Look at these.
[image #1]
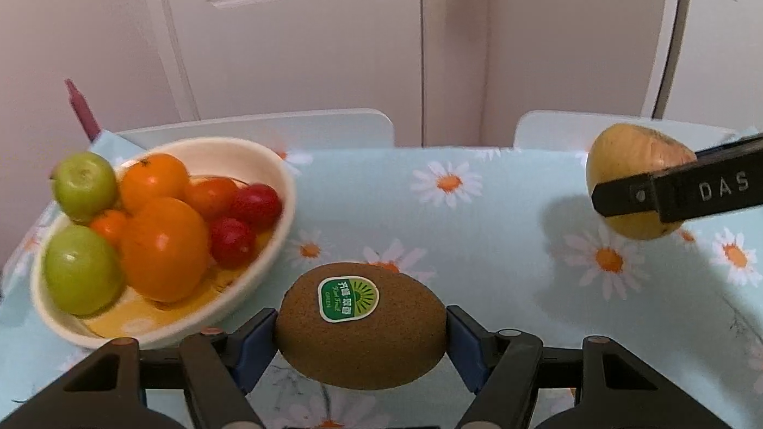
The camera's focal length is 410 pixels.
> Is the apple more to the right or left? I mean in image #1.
Left
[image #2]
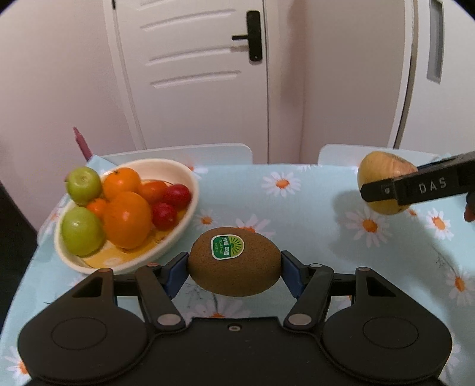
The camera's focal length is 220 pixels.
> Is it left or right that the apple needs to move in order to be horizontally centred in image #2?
Right
